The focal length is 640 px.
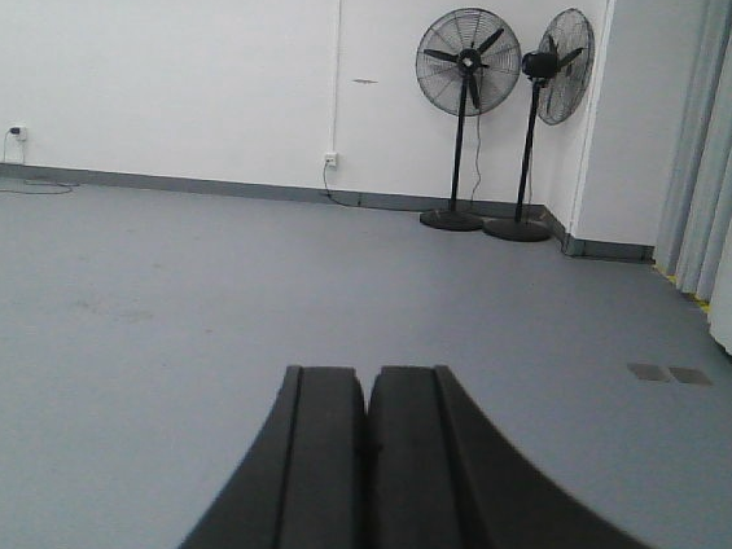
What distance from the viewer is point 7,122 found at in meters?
4.113

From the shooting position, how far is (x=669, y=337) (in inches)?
96.95

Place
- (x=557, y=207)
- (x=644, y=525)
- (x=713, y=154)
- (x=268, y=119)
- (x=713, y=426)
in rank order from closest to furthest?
(x=644, y=525), (x=713, y=426), (x=713, y=154), (x=557, y=207), (x=268, y=119)

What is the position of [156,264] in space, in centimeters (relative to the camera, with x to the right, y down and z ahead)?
(-93.3, -4.4, 286.4)

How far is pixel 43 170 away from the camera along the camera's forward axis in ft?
13.756

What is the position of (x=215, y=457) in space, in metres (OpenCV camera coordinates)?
(-0.368, 0.448, 1.604)

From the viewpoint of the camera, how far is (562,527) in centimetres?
8.2

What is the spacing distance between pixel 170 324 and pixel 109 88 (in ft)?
7.700

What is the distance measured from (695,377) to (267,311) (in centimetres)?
150.9

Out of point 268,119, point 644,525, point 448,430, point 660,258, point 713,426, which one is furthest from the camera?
point 268,119

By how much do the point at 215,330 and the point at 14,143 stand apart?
2.779m

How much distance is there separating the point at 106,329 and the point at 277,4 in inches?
93.36

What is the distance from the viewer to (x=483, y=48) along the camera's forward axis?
11.869 feet

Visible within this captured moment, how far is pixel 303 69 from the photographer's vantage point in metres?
3.852

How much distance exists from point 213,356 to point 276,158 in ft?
7.260

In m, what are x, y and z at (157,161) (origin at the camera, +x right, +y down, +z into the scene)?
(-1.345, -0.733, 4.119)

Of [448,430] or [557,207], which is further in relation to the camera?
[557,207]

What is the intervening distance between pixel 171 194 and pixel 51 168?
0.850 meters

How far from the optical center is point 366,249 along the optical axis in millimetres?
3251

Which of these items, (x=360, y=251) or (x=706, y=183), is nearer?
(x=706, y=183)

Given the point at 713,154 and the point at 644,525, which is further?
the point at 713,154

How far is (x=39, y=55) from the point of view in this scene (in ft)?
12.961

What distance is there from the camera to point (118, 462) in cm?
156.6
